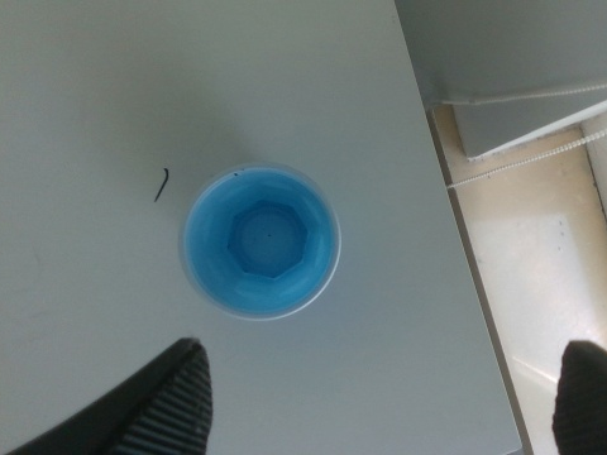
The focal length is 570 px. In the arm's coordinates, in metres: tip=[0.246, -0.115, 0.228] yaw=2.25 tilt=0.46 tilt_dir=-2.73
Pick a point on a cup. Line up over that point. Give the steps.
Cup: at (261, 240)
Where the gripper would land: (316, 318)
Error right in the image ≈ -0.033 m
Error up in the image ≈ 0.046 m
Image right, in the arm's axes = (cos(yaw), sin(yaw)) = (cos(2.25), sin(2.25)) = (-0.628, 0.778)
Image up, in the arm's axes = (-sin(yaw), cos(yaw)) = (-0.778, -0.628)
Move = error right × image right + error up × image up = -0.033 × (-0.628, 0.778) + 0.046 × (-0.778, -0.628) = (-0.015, -0.055) m
Goal = tip + move = (0.246, -0.115) + (-0.015, -0.055) = (0.231, -0.170) m
Length of the move = √((-0.015)² + (-0.055)²) = 0.057 m
Lined up before moving (within 0.02 m)? 0.057 ≥ 0.02, so no
